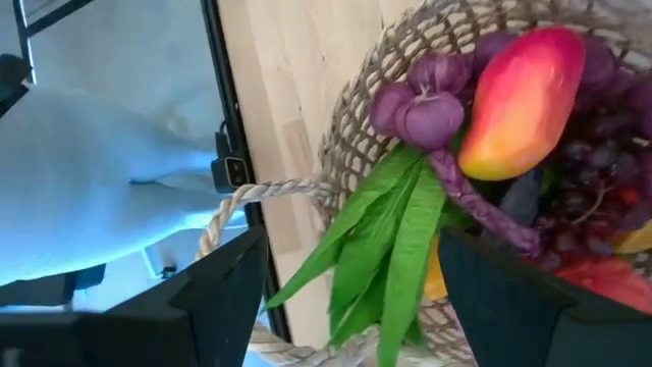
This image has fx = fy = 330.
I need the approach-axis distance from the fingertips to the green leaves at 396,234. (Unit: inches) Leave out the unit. 5.1
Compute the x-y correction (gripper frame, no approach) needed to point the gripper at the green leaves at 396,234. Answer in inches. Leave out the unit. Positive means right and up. 1.8, -2.9
